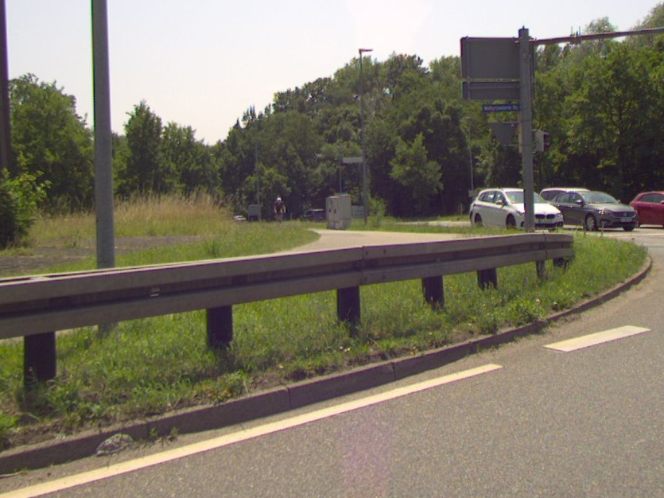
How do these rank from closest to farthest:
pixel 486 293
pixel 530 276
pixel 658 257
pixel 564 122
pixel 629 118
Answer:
pixel 486 293, pixel 530 276, pixel 658 257, pixel 629 118, pixel 564 122

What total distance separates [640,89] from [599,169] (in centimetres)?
1292

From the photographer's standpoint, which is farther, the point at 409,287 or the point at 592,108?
the point at 592,108

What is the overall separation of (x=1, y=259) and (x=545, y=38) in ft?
48.2

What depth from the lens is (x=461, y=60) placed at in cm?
2118

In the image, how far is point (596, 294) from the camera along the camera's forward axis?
8.85 m

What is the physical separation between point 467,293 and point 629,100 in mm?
48171

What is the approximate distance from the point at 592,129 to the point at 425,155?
25.7 meters

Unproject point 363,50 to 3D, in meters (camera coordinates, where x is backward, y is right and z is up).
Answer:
(-37.08, 1.47, 9.14)

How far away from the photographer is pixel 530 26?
21.0 meters

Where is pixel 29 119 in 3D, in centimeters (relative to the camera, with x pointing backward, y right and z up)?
(-6780, -2644, 1087)

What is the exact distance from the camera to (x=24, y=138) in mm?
67137

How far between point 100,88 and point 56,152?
67.0m

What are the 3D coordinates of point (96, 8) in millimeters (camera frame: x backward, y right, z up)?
(-6294, -1934, 1899)

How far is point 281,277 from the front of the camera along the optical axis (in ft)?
18.8

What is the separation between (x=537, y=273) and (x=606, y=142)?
46.4 meters

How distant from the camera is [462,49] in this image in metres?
21.2

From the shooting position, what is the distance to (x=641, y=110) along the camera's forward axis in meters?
49.3

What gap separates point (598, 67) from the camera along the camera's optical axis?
49.0 m

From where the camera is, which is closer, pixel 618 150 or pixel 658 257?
pixel 658 257

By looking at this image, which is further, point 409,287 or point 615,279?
point 615,279

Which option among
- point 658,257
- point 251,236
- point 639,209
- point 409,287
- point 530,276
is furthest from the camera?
point 639,209

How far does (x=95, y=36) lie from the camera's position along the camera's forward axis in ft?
20.7
